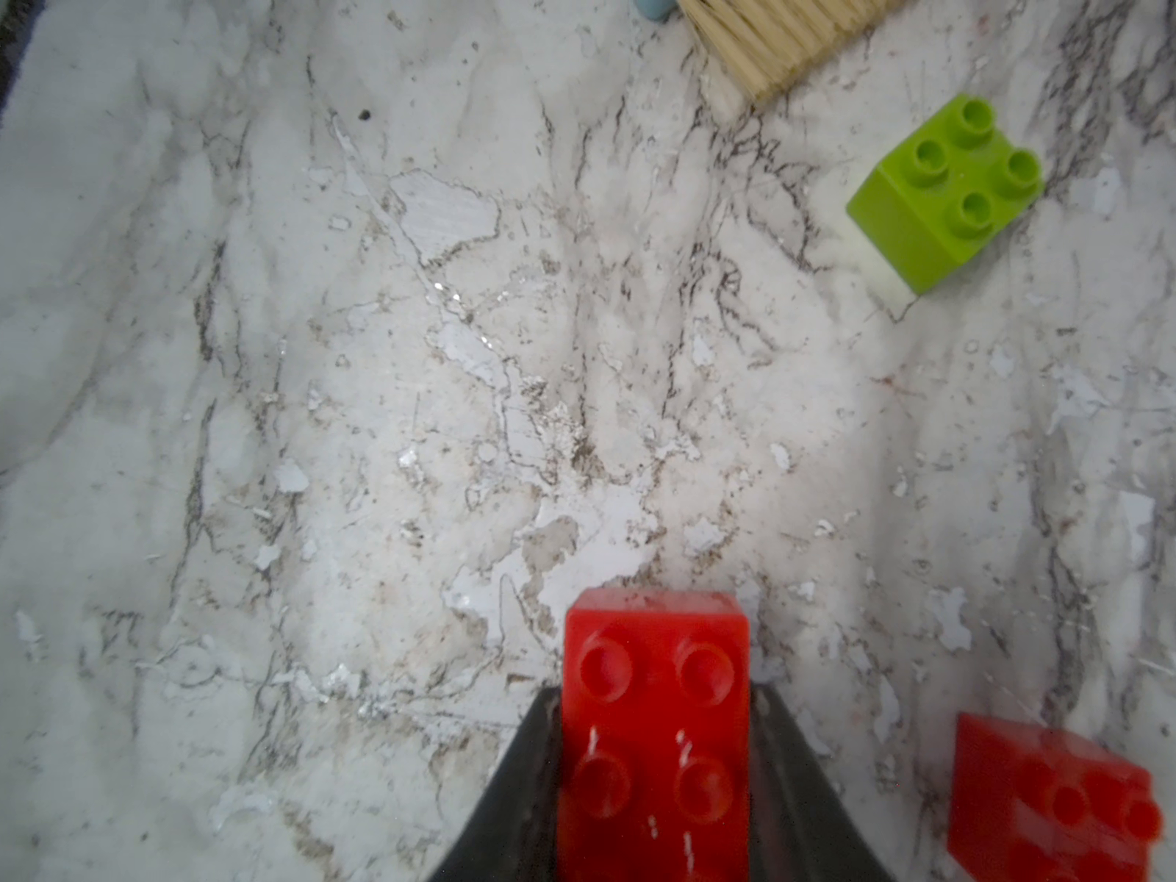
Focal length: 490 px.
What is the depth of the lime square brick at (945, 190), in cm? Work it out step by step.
Real size ≈ 3.1 cm
Endpoints: (902, 143), (990, 240)
Size in pixels = √((990 − 902)² + (240 − 143)²) = 131 px
Depth = focal length × real size ÷ size in pixels = 490 × 3.1 ÷ 131 = 11.6 cm
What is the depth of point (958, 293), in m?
0.140
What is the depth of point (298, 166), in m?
0.135
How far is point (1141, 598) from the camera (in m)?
0.132
